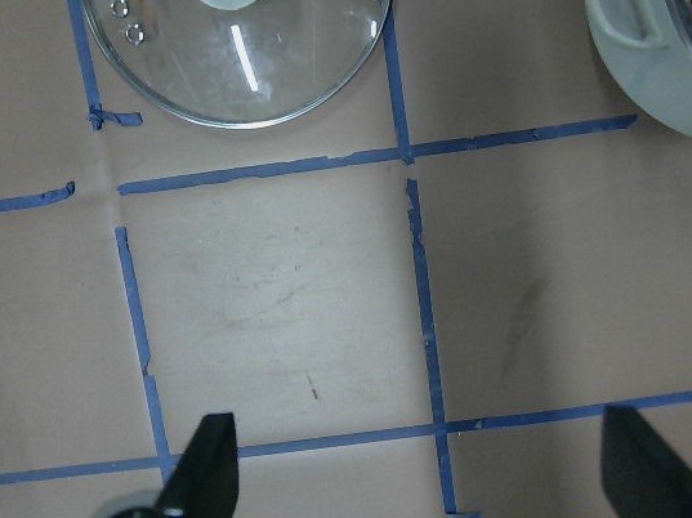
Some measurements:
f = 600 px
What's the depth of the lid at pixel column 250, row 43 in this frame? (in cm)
Approximately 46 centimeters.
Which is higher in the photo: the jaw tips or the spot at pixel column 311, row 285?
The spot at pixel column 311, row 285.
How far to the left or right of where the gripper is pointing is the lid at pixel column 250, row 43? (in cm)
Left: 10 centimeters.
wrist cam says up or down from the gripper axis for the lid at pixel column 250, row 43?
Up.
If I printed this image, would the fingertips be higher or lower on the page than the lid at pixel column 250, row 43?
Lower.
